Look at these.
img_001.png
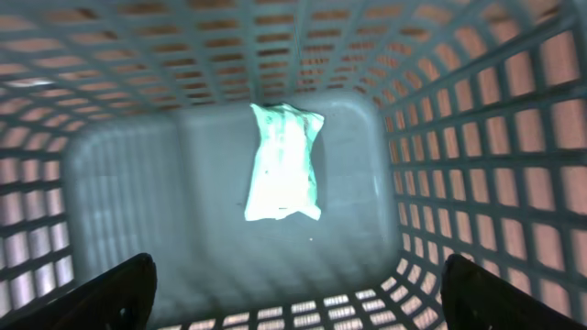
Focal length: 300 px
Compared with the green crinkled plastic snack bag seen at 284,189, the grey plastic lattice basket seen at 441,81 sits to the right in the photo.
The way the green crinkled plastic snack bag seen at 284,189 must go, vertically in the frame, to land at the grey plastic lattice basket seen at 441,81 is up.
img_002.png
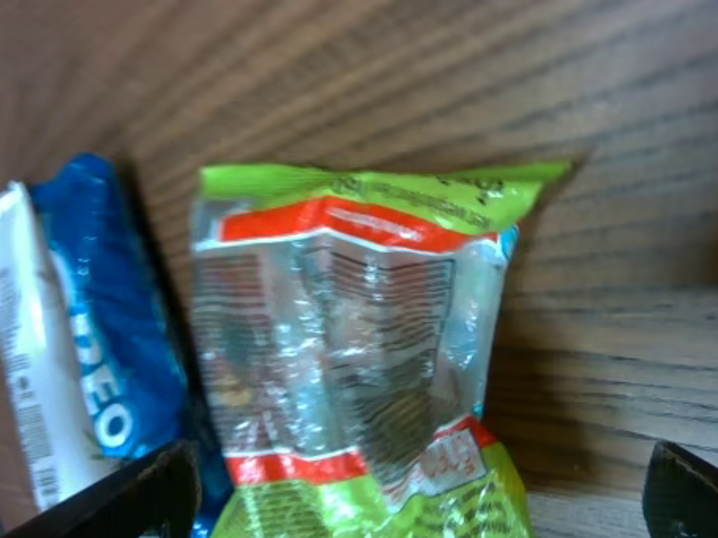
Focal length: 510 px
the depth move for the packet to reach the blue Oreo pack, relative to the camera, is farther
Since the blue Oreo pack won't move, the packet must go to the left in the image to meet it.
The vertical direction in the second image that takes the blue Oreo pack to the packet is up.
